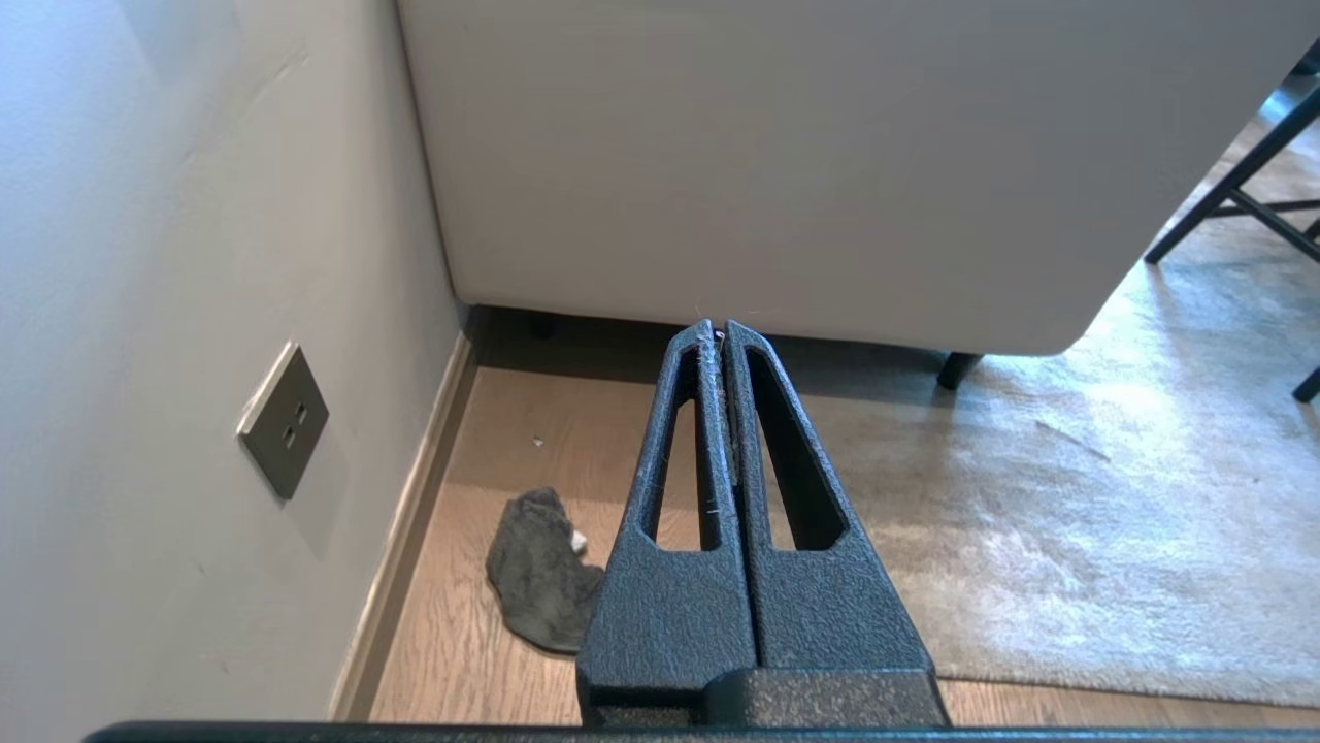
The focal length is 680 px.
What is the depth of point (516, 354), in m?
1.035
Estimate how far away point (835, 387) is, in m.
1.038
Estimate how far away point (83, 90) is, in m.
0.291
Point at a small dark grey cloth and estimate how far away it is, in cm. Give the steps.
Position in the image: (548, 586)
Opposite edges: (521, 636), (566, 511)
Apparent span = √((566 − 521)² + (636 − 511)²) = 133 px
True span ≈ 14.8 cm
Distance = focal length × true span ÷ apparent span = 680 × 14.8 ÷ 133 = 75.7 cm
